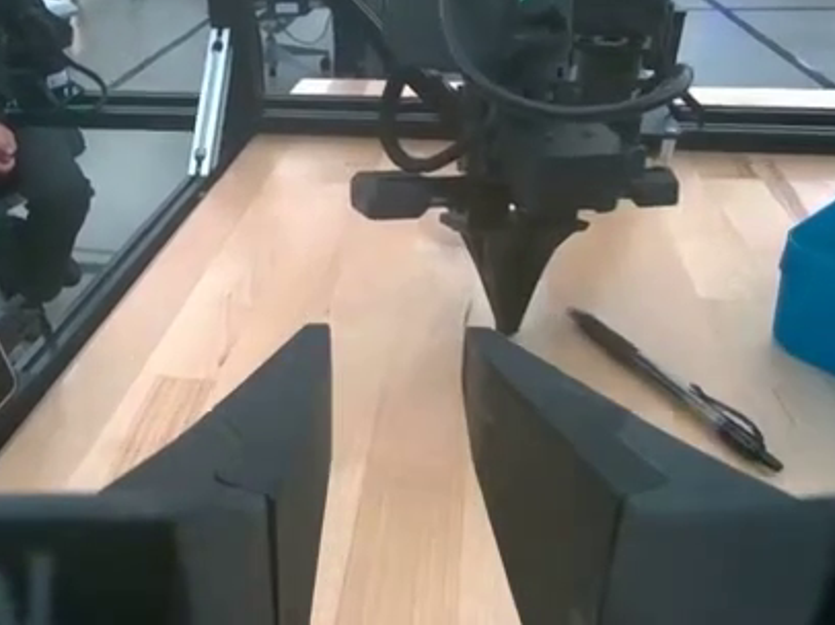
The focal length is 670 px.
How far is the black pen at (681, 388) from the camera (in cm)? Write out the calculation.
True size: about 13.6 cm
Edge pixels: (576, 308), (782, 466)
Size in pixels = sqrt((782 - 576)^2 + (466 - 308)^2) = 260 px
Depth = focal length * true size / size in pixels = 670 * 13.6 / 260 = 35.0 cm
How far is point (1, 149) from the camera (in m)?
1.394
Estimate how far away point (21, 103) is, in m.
0.744
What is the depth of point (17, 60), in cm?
72.7
